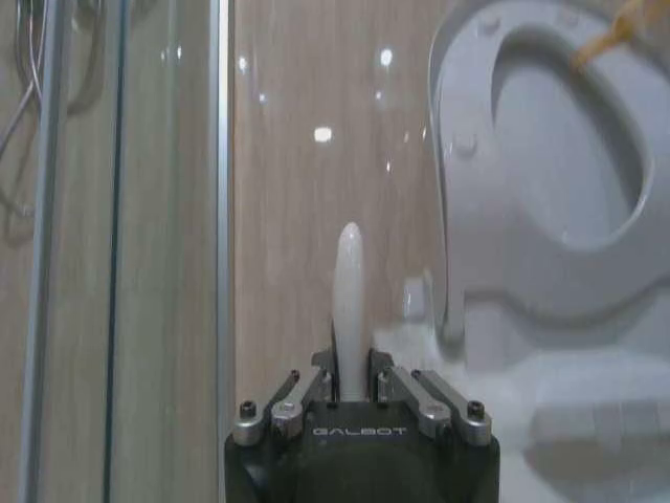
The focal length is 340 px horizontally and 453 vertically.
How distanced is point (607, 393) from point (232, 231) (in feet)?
2.263

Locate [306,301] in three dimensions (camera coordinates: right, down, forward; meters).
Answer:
(-0.075, 0.073, 0.739)

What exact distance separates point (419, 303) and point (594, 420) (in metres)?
0.270

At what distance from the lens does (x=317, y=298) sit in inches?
29.49

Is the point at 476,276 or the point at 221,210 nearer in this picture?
the point at 476,276

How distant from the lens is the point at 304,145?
79.9 cm

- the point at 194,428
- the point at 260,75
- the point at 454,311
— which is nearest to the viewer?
the point at 454,311

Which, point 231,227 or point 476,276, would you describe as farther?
point 231,227

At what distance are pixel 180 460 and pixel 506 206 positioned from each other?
0.649m

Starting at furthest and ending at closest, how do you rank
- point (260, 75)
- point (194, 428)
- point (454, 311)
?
point (260, 75) → point (194, 428) → point (454, 311)

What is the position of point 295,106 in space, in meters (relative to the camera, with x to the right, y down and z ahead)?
(-0.108, -0.270, 0.817)

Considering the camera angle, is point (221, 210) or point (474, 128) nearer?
point (474, 128)

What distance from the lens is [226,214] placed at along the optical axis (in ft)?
2.483

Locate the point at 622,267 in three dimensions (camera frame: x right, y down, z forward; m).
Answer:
(0.374, 0.011, 0.449)

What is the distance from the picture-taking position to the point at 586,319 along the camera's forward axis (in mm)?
476

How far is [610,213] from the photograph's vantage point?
52.2 centimetres

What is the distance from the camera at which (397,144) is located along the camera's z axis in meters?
0.808

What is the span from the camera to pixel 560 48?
57.6 centimetres

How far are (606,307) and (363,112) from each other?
566 millimetres

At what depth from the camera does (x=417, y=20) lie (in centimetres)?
87.1

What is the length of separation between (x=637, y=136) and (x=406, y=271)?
1.372ft

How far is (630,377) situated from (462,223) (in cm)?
26.8

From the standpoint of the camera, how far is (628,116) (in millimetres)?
501
